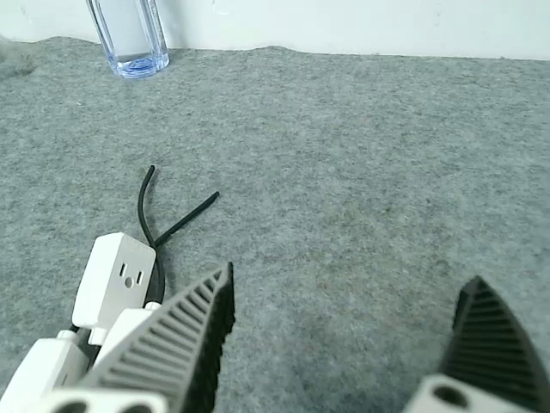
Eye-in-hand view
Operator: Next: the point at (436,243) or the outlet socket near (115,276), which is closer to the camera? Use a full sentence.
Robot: In this photo, of the point at (436,243) and the outlet socket near (115,276), the one closer to the camera is the outlet socket near (115,276).
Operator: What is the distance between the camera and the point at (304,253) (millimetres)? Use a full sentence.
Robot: The distance between the lens and the point at (304,253) is 245 millimetres.
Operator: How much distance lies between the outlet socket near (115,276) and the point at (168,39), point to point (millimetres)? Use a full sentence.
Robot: The estimated distance from the point at (168,39) to the outlet socket near (115,276) is 331 millimetres.
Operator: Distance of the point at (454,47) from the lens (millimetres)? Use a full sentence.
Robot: Along the camera's viewing axis, the point at (454,47) is 399 millimetres out.
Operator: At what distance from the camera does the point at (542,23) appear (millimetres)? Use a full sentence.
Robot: The scene depth at the point at (542,23) is 368 millimetres.
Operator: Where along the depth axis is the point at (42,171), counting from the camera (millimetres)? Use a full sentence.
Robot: In camera coordinates, the point at (42,171) has a depth of 309 millimetres.
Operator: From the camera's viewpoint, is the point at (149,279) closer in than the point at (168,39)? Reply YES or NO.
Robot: YES
